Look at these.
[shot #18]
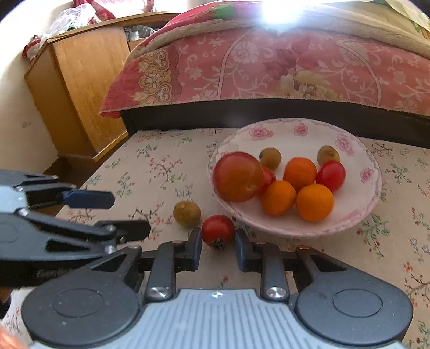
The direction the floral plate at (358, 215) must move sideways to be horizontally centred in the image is left.
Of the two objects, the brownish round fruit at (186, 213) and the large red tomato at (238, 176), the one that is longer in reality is the large red tomato.
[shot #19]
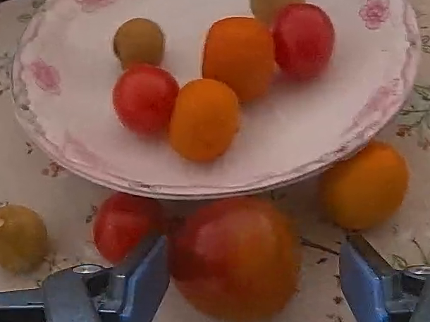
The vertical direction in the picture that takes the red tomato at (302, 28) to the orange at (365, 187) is down.
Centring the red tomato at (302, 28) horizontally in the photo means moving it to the left.
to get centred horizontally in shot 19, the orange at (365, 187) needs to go left.
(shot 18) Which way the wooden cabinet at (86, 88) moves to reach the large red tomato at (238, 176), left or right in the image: right.
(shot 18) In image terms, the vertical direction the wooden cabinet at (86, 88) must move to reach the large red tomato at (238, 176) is down.
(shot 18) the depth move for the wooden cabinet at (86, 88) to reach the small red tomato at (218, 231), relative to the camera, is closer
